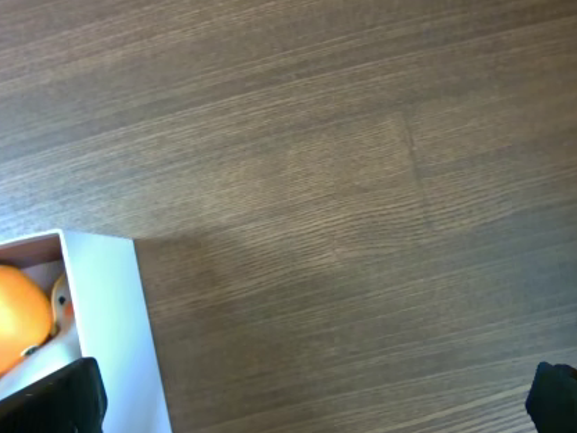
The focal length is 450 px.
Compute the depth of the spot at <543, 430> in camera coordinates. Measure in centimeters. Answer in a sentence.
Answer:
The depth of the spot at <543, 430> is 8.9 centimeters.
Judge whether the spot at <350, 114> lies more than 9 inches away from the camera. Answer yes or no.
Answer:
yes
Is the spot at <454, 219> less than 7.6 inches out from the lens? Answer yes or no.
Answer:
no
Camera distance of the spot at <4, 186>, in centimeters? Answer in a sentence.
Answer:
From the lens, the spot at <4, 186> is about 36.7 centimeters away.
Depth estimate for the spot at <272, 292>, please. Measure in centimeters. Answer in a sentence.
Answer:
The estimated depth of the spot at <272, 292> from the camera is 33.5 centimeters.
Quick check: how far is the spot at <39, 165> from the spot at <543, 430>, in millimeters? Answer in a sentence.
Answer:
The estimated distance from the spot at <543, 430> to the spot at <39, 165> is 380 millimeters.
